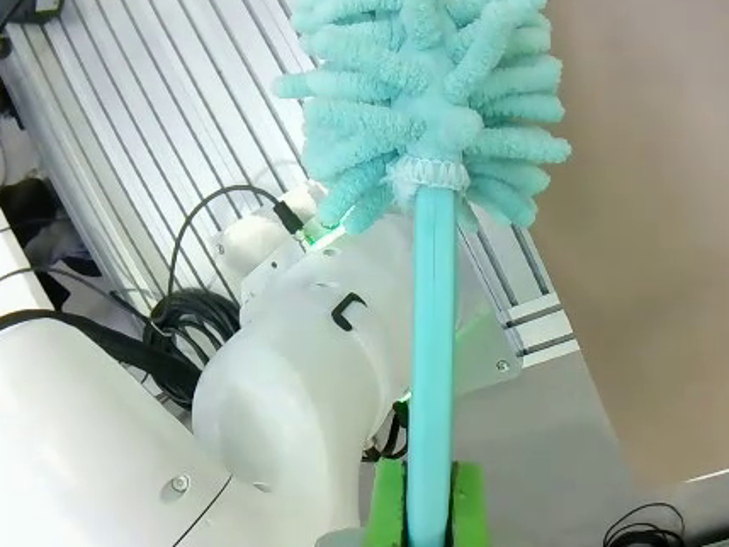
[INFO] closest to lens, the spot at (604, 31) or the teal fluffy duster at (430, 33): The teal fluffy duster at (430, 33)
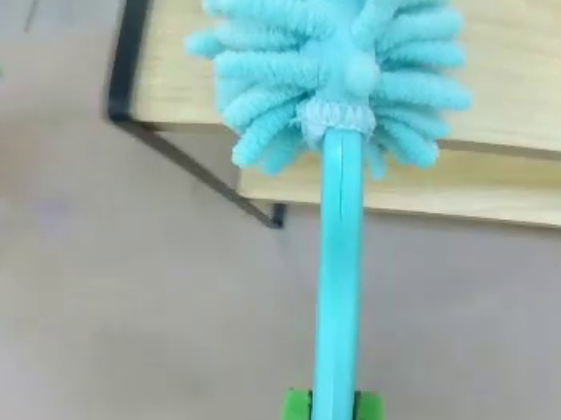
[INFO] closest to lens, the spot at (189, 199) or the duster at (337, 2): The duster at (337, 2)
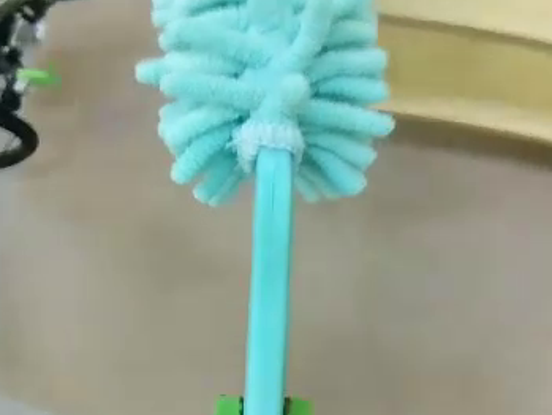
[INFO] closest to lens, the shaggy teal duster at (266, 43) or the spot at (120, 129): The shaggy teal duster at (266, 43)
